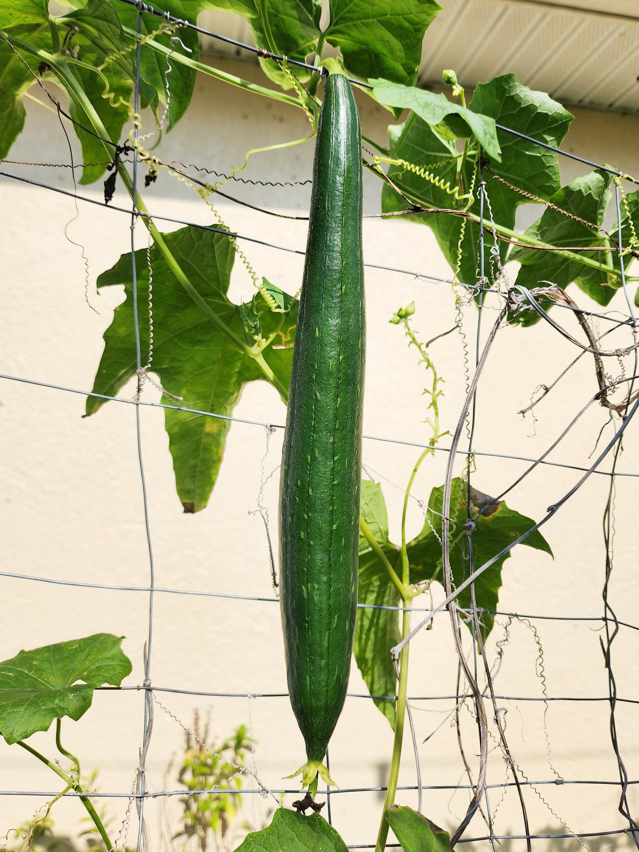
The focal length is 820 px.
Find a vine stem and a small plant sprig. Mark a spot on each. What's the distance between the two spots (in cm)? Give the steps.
Vine stem: at (383, 559), depth ≈ 62.6 cm
Small plant sprig: at (430, 366), depth ≈ 66.0 cm
Offset in the image plane ≈ 15.4 cm
Depth offset = 66.0 − 62.6 = 3.4 cm
Straight-line distance = √(offset in the image plane² + depth offset²) = √(15.4² + 3.4²) = 15.8 cm
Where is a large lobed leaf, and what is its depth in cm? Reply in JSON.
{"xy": [191, 349], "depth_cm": 65.5}
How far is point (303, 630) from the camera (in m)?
0.48
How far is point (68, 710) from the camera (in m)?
0.53
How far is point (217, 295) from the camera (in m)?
0.64
